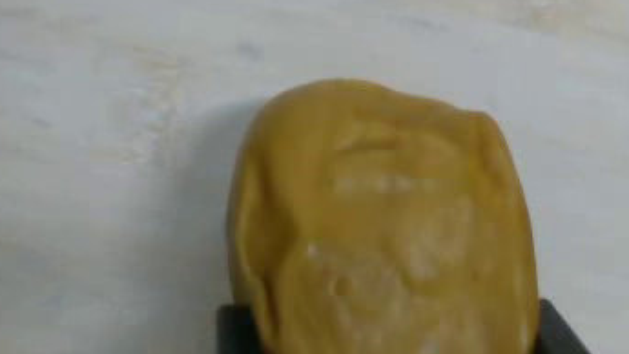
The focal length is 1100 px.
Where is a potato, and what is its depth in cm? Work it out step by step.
Pixel: (389, 294)
Edges: (248, 305), (538, 305)
Span in pixels = 538 - 248 = 290 px
Physical span ≈ 4.6 cm
Distance from the camera = focal length · physical span / span in pixels = 1100 · 4.6 / 290 = 17.4 cm
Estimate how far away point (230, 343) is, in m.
0.171
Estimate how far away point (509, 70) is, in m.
0.221
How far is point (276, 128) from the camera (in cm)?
18.7
